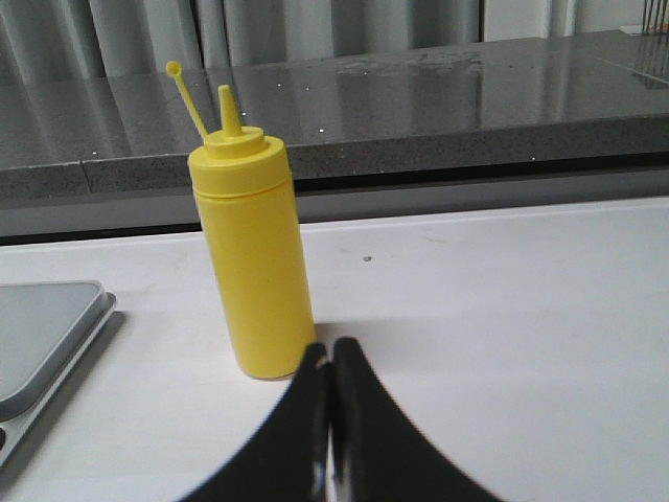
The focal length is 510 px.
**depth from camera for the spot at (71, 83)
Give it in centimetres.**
107.5 centimetres.

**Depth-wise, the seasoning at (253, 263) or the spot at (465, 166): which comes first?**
The seasoning at (253, 263).

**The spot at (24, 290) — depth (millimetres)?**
453 millimetres.

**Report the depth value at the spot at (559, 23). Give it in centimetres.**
104.3 centimetres.

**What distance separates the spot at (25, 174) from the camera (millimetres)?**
577 millimetres.

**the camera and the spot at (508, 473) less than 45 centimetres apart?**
Yes.

